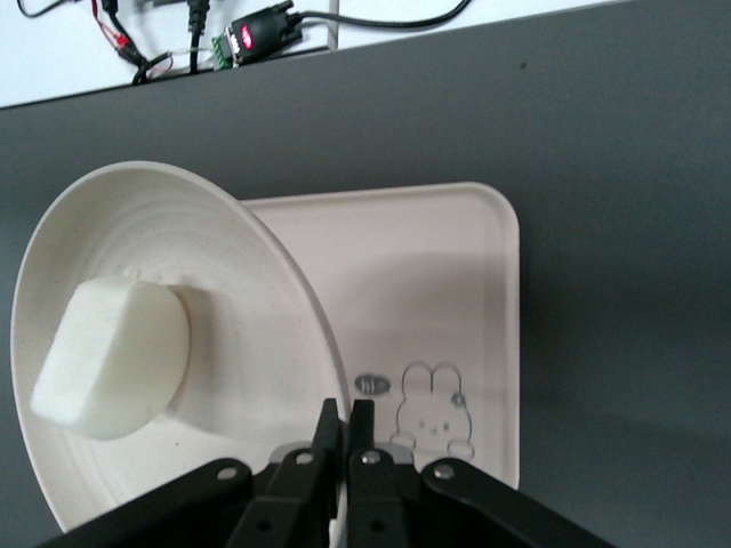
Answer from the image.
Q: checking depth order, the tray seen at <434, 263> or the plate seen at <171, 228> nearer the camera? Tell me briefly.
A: The plate, it seems.
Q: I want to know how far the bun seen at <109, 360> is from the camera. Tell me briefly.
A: 17.2 centimeters or so.
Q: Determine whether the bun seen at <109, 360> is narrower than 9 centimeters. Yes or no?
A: yes
